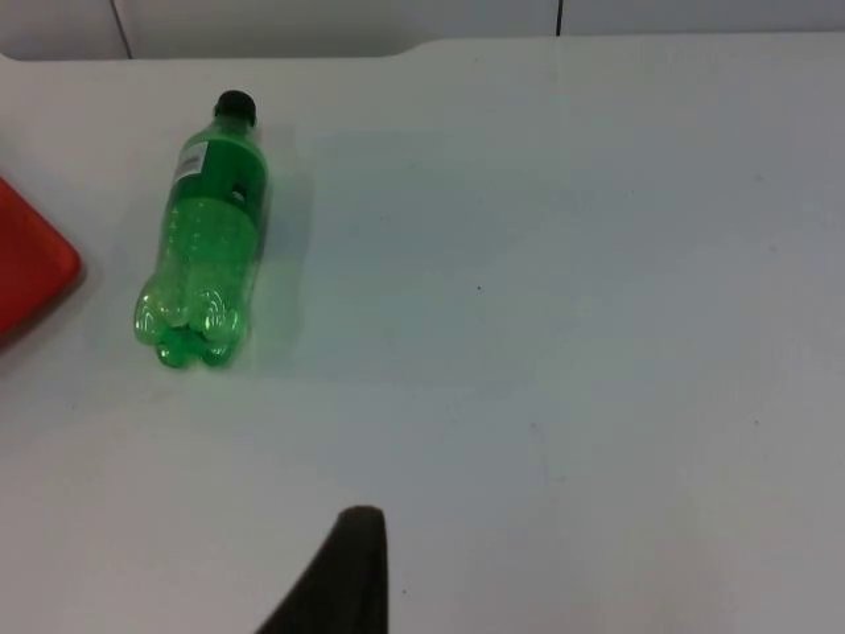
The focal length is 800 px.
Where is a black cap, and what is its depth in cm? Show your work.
Position in the image: (235, 105)
Edges: (218, 100), (255, 111)
Span in pixels = sqrt((255 - 218)**2 + (111 - 100)**2) = 39 px
Actual span ~ 2.8 cm
Distance from the camera = focal length * actual span / span in pixels = 800 * 2.8 / 39 = 57.4 cm
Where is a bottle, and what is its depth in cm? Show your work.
Position in the image: (192, 304)
Edges: (164, 217), (258, 244)
Span in pixels = sqrt((258 - 164)**2 + (244 - 217)**2) = 98 px
Actual span ~ 6.0 cm
Distance from the camera = focal length * actual span / span in pixels = 800 * 6.0 / 98 = 49.0 cm
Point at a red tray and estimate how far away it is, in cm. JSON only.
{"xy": [40, 264], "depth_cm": 55.0}
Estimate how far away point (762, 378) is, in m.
0.475
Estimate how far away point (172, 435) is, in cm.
46.5
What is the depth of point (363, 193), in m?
0.595
